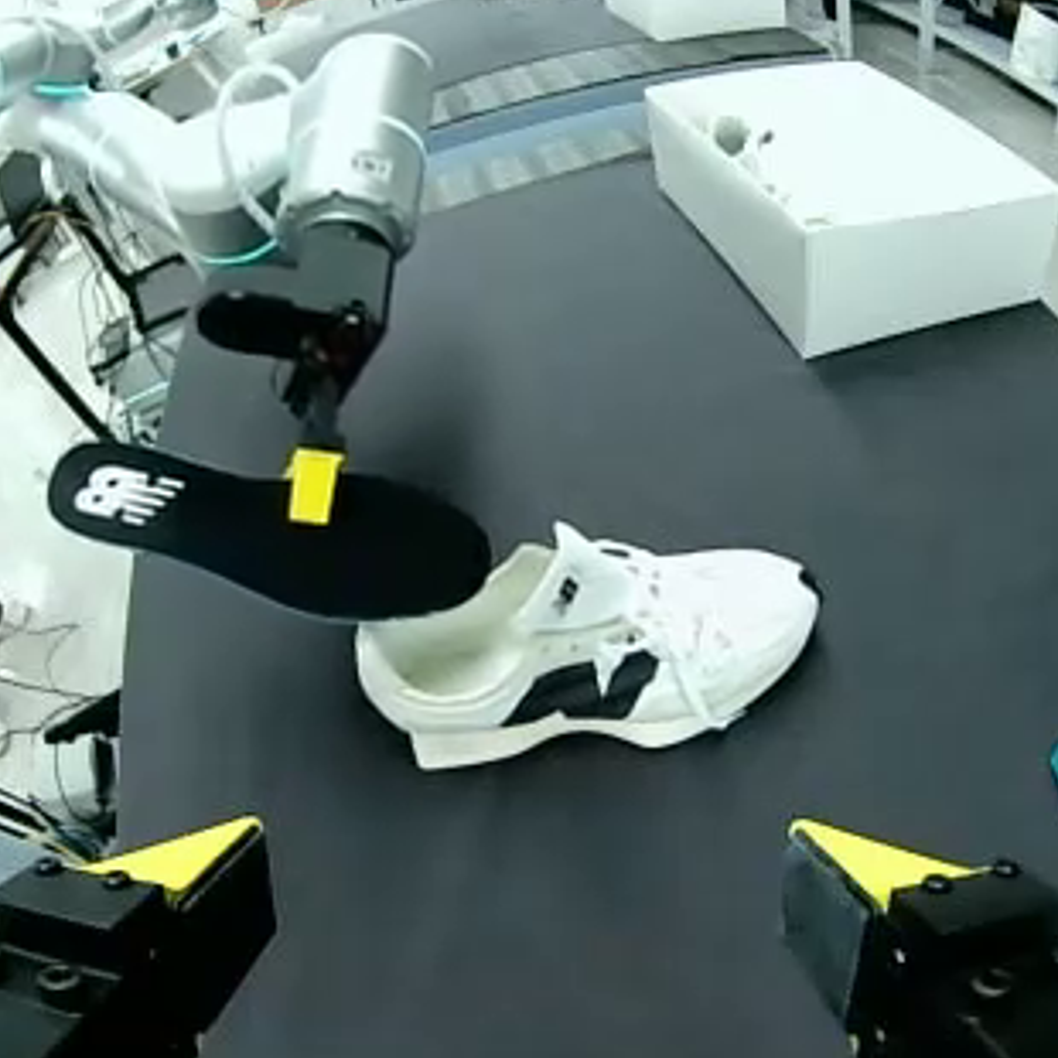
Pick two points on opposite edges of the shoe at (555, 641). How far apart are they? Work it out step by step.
Physical size: about 27.6 cm
Edge pixels: (360, 662), (812, 615)
Apparent size = sqrt((812 - 360)^2 + (662 - 615)^2) = 454 px
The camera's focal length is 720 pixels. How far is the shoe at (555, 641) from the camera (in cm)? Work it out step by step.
Depth = focal length * physical size / apparent size = 720 * 27.6 / 454 = 43.8 cm
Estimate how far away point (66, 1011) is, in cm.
5.4
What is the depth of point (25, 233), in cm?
157.8
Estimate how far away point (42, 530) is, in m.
2.011
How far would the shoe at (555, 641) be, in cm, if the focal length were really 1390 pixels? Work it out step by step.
Depth = focal length * physical size / apparent size = 1390 * 27.6 / 454 = 84.5 cm
